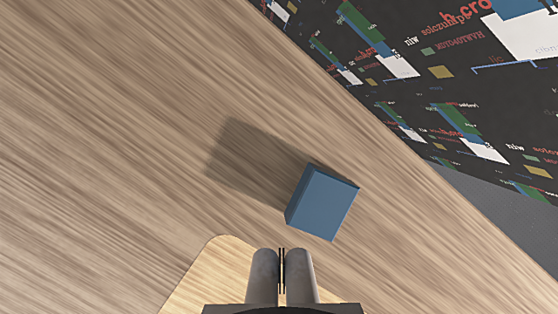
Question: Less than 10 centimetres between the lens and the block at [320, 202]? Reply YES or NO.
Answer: NO

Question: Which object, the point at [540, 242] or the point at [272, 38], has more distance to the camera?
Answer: point at [540, 242]

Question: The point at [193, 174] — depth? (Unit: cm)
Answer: 18.4

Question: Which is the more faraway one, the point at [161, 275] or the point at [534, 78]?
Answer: point at [534, 78]

